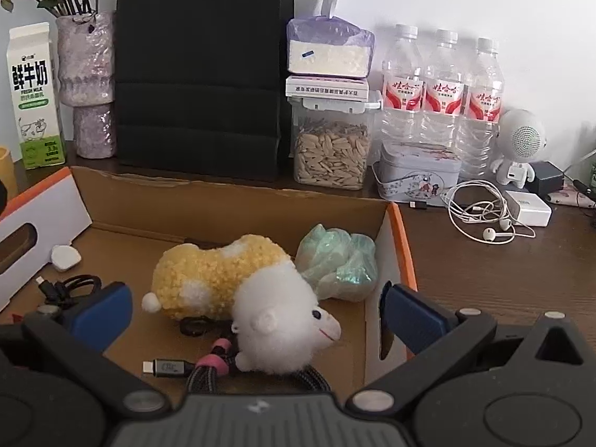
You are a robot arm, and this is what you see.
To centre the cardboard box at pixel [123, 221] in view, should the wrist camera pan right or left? left
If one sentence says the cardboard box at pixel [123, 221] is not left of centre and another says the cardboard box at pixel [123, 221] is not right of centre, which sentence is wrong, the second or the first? the first
